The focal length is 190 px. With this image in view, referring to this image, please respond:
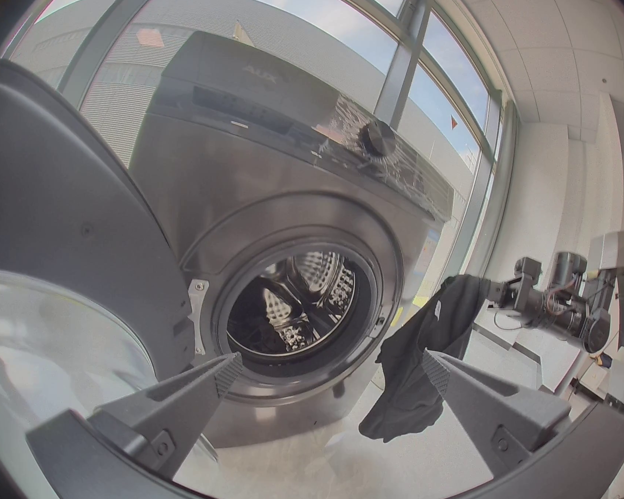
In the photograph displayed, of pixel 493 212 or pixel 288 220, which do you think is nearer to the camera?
pixel 288 220

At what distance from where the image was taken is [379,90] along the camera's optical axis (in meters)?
0.929

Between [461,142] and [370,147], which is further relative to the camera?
[461,142]

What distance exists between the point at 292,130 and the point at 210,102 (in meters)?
0.099

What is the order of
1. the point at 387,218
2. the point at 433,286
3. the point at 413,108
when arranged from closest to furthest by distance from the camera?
the point at 387,218 → the point at 413,108 → the point at 433,286

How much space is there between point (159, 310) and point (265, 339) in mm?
345

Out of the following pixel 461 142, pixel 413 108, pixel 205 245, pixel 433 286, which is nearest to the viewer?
pixel 205 245

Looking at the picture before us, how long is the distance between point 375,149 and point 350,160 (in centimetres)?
4.7

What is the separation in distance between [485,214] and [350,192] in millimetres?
2285

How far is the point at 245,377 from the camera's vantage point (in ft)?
1.016

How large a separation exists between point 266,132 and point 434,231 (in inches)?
15.72

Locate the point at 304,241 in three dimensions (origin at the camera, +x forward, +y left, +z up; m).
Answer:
(0.274, 0.010, 0.011)

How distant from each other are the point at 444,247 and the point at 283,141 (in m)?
2.000

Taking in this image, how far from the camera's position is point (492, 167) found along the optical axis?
147.0 centimetres

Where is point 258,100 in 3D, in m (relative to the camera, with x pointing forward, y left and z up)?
(0.179, 0.061, 0.165)

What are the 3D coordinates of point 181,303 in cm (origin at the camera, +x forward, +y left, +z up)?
(17.2, 13.5, -5.3)

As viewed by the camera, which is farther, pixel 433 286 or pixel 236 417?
pixel 433 286

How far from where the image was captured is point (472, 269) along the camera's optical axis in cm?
164.9

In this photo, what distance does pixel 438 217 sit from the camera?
1.240 ft

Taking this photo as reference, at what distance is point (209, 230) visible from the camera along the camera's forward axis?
0.707ft

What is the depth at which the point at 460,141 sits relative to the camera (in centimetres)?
131.7

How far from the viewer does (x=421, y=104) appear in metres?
1.041

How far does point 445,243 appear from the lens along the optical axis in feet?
5.450
